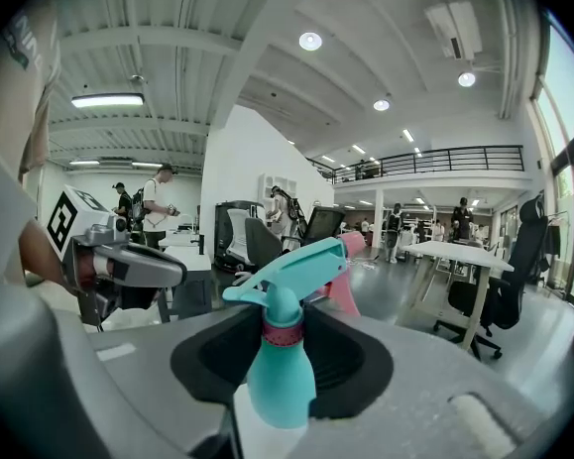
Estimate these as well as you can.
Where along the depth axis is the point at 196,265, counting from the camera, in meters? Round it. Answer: Maybe 0.95 m.
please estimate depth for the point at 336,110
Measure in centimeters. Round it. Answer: It's 513 cm away.
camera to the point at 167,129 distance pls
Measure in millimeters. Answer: Around 1970 mm.
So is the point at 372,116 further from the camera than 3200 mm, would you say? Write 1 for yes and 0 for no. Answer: 1
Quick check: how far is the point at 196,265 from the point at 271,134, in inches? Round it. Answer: It comes to 143 in.
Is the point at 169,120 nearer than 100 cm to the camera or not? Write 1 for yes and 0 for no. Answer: 0
